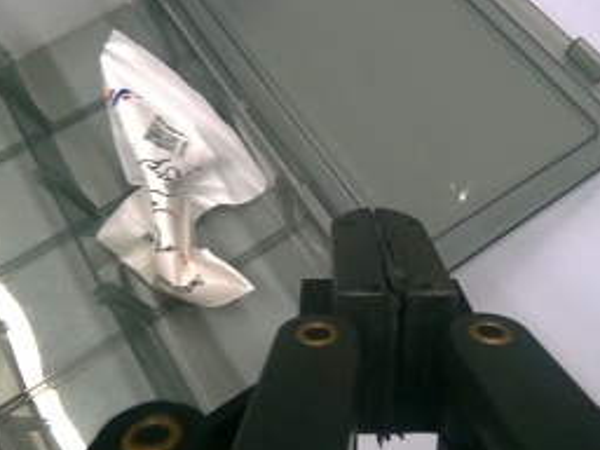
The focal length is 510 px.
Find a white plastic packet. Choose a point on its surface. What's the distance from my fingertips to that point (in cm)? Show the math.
Where the fingertips would meet: at (367, 247), depth: about 11.2 cm
White plastic packet: at (188, 162), depth: about 18.0 cm
Ahead = object depth - fingertip depth = 18.0 - 11.2 = 6.8 cm
Right of the fingertips: about -5.8 cm
Down from the fingertips: about -2.6 cm
Total distance = sqrt(ahead^2 + right^2 + down^2) = sqrt(6.8^2 + (-5.8)^2 + (-2.6)^2) = 9.3 cm
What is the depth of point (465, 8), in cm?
23.6
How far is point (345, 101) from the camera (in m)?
0.217
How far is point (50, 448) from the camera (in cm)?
16.9
